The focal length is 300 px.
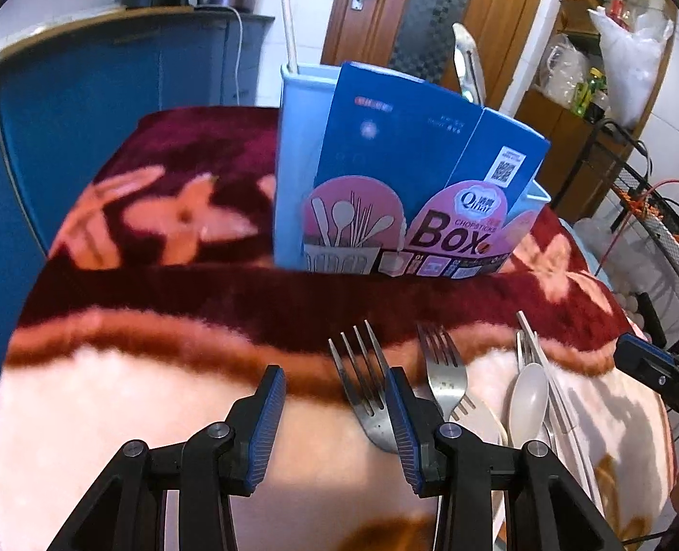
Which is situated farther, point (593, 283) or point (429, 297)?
point (593, 283)

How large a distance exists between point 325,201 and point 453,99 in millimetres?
77

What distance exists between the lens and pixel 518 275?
0.730ft

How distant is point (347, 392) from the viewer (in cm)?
12.8

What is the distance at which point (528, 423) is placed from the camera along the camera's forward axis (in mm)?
122

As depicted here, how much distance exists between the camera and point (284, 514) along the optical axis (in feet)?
0.286

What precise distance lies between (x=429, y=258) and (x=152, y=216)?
19.7 centimetres

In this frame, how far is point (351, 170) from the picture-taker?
0.130 m

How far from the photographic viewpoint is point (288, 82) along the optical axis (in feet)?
0.342

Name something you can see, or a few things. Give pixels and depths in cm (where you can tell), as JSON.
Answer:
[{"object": "stick", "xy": [289, 31]}, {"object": "white spoon", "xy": [530, 396], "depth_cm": 13.4}, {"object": "black wire rack", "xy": [658, 208]}, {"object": "blue utensil box", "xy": [392, 175], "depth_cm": 13.2}]

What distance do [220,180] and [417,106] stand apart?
176 mm

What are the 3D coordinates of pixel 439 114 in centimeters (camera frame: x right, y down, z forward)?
(4.3, -7.1, 11.1)

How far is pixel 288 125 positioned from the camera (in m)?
0.119

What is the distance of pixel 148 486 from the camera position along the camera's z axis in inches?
2.03

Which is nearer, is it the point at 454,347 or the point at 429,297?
the point at 454,347

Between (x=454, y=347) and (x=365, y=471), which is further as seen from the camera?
(x=454, y=347)

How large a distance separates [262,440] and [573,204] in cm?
83.6

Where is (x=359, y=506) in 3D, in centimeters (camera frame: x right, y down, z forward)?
(0.9, 9.4, 9.5)
